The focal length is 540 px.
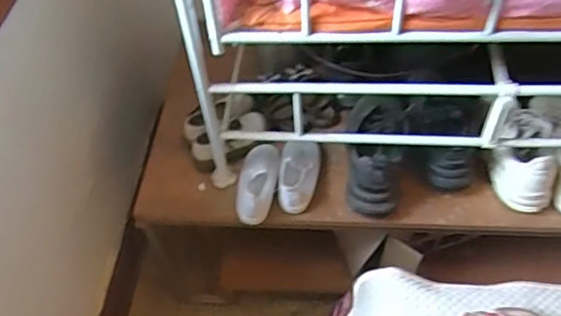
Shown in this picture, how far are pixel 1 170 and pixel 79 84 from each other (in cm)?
25.4

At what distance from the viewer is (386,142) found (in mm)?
1016

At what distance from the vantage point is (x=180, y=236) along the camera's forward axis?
4.986 ft

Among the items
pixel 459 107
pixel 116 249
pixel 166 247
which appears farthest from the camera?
pixel 166 247

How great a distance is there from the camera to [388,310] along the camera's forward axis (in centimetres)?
82.8

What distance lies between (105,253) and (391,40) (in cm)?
88.0

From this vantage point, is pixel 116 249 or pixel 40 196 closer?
pixel 40 196

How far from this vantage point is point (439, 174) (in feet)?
3.486

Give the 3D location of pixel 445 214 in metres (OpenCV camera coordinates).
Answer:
(0.315, 0.108, 1.026)

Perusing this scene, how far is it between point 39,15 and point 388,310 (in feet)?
2.926

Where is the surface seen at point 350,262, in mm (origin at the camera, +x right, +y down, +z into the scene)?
(157, 233, 1196)

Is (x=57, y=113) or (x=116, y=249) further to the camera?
(x=116, y=249)

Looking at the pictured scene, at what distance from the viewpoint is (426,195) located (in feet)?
3.484

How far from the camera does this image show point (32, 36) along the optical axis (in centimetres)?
111.2

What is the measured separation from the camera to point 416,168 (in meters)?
1.073

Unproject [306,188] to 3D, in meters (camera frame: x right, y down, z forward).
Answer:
(0.052, 0.060, 1.066)

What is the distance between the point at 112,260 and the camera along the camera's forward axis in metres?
1.333

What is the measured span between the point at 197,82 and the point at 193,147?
245mm

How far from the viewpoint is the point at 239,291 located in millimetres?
1459

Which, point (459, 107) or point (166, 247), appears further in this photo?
point (166, 247)

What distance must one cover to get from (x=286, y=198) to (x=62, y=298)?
0.581 meters

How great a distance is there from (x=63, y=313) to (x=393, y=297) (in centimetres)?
77.6

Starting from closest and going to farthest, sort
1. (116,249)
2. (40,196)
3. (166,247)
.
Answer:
(40,196) < (116,249) < (166,247)
